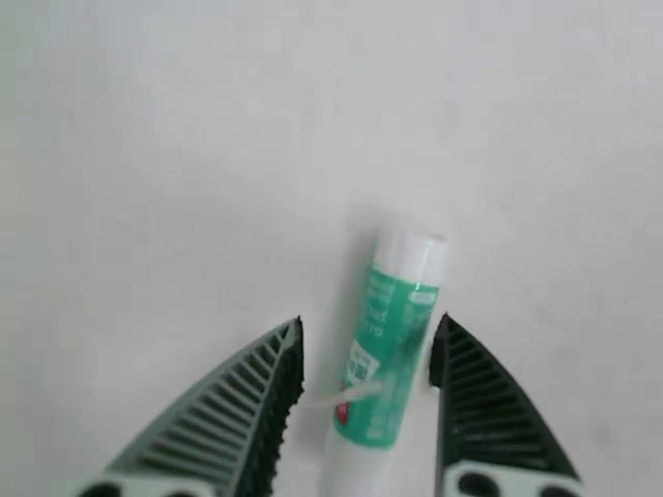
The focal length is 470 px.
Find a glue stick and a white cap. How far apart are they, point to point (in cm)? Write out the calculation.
Glue stick: pixel (406, 276), depth ≈ 13.1 cm
White cap: pixel (410, 256), depth ≈ 13.2 cm
Difference in the image plane ≈ 0.6 cm
Depth difference = 13.2 − 13.1 = 0.1 cm
Total distance = √(difference in the image plane² + depth difference²) = √(0.6² + 0.1²) = 0.6 cm
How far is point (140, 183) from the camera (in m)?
0.15
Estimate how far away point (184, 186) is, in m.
0.15
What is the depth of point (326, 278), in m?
0.15
